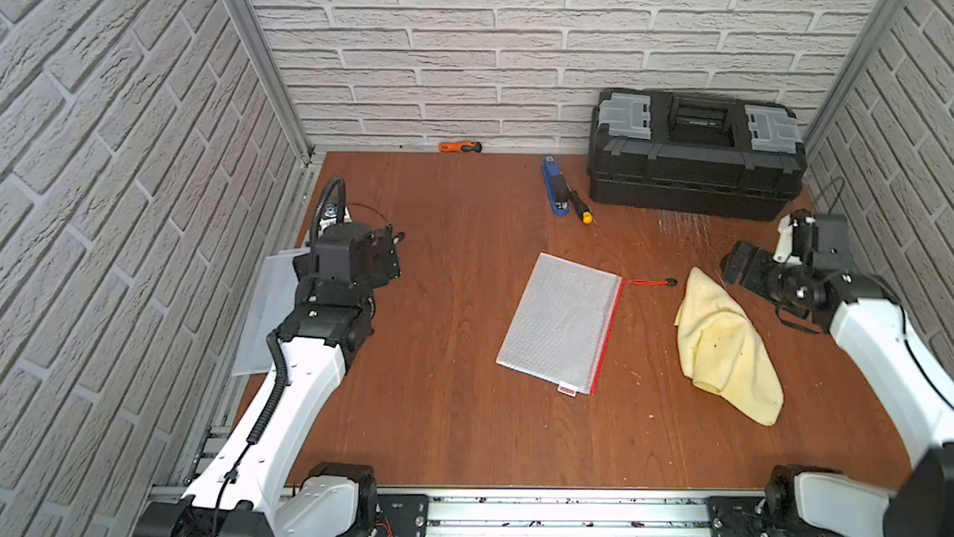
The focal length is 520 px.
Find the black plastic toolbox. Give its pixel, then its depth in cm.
(687, 157), 99.6 cm
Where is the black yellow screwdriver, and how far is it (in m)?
(579, 206), 1.114 m
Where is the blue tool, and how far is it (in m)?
(558, 193), 1.089 m
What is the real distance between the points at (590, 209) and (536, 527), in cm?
59.7
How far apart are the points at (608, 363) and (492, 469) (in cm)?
25.7
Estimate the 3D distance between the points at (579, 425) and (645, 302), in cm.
26.0
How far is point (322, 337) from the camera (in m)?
0.559
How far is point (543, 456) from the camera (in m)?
0.819
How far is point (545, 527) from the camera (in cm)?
76.8
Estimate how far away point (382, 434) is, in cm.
83.8
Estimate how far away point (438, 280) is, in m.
1.017
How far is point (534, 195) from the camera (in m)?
1.144
